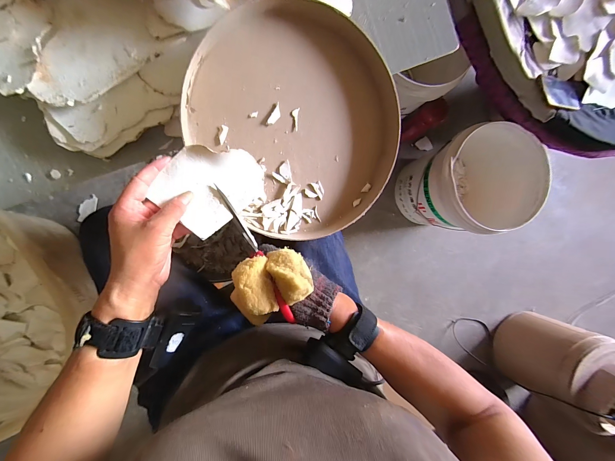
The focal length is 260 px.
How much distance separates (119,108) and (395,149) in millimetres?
388

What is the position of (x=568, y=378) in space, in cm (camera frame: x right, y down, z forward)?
(74.4, 42.4, 73.9)

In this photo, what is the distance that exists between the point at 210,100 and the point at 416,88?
553 millimetres

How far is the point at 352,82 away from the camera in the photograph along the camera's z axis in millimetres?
382

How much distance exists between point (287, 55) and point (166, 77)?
0.535 ft

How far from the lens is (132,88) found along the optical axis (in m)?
0.335

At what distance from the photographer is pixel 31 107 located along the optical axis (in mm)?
344

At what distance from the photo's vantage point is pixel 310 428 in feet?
0.619

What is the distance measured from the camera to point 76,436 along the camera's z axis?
221 millimetres

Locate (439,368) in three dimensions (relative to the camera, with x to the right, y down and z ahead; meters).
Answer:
(0.144, 0.150, 0.282)

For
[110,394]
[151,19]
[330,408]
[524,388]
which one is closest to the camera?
[330,408]

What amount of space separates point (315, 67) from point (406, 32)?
0.186 metres

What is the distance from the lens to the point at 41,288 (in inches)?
25.42

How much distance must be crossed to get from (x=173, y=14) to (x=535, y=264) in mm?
1358

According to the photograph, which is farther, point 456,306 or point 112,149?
point 456,306

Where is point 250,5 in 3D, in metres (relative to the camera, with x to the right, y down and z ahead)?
(-0.068, -0.268, 0.308)

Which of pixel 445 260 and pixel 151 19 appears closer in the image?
pixel 151 19

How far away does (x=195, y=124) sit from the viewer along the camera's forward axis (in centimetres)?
34.3

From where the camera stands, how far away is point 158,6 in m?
0.320

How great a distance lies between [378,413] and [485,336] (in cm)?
103.1

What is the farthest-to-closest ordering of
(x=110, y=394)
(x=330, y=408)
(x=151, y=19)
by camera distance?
(x=151, y=19), (x=110, y=394), (x=330, y=408)

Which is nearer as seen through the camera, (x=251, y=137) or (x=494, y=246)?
(x=251, y=137)

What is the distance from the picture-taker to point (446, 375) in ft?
0.914
